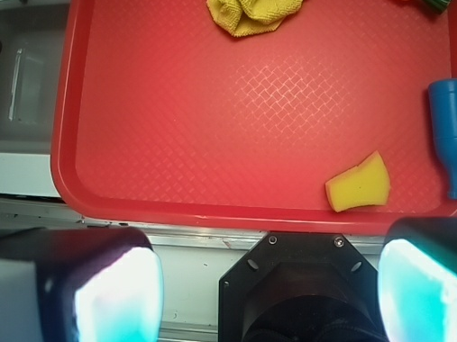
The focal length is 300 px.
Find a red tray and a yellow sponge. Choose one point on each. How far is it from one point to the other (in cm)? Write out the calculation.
Red tray: pixel (190, 125), depth ≈ 29.2 cm
Yellow sponge: pixel (362, 184), depth ≈ 26.5 cm
Difference across the image ≈ 16.9 cm
Depth difference = 29.2 − 26.5 = 2.7 cm
Straight-line distance = √(difference across the image² + depth difference²) = √(16.9² + 2.7²) = 17.1 cm
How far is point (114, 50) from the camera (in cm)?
30.2
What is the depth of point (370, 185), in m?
0.27
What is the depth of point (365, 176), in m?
0.27
